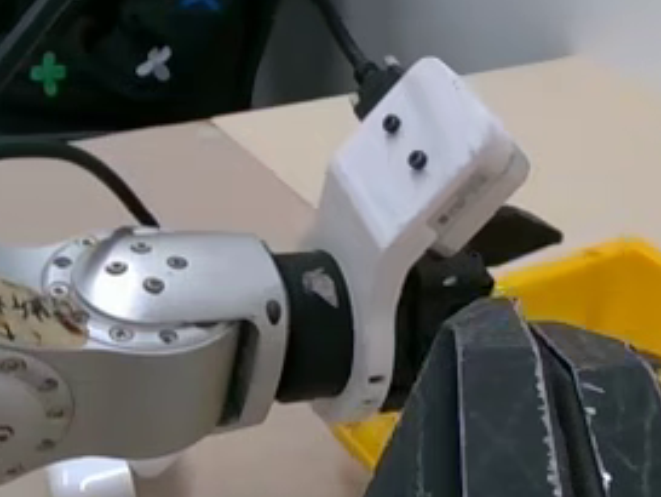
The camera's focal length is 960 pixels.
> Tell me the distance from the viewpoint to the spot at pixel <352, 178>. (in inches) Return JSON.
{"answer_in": 11.4}
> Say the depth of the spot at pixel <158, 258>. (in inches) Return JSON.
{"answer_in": 10.7}
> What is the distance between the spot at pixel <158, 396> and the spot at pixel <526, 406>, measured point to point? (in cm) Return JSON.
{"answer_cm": 20.9}
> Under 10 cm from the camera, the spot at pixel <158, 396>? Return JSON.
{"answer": false}
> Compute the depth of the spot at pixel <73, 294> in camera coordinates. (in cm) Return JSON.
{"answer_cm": 26.2}
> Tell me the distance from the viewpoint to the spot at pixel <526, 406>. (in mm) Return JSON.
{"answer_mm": 70}
